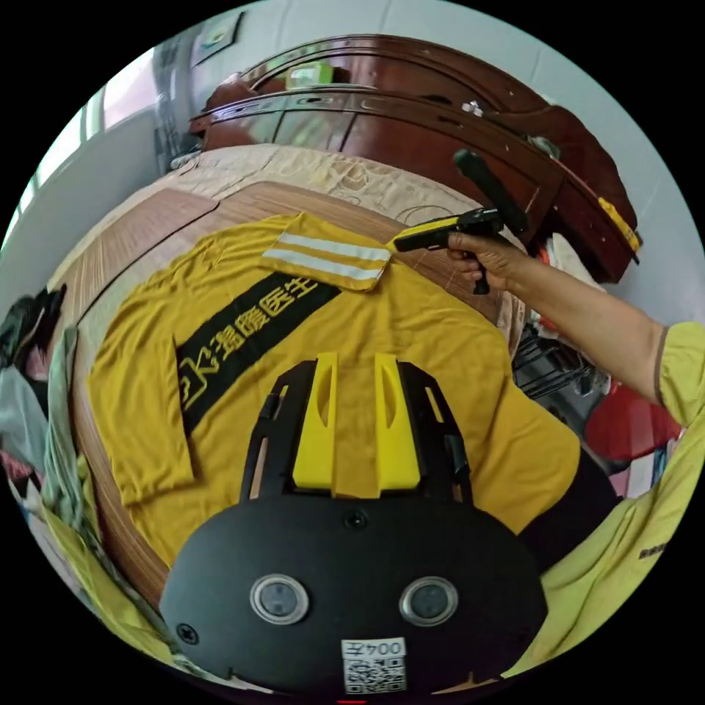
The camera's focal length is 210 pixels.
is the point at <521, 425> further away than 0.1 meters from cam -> Yes
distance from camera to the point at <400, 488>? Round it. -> About 0.06 meters
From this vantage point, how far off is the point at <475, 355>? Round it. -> About 0.26 meters
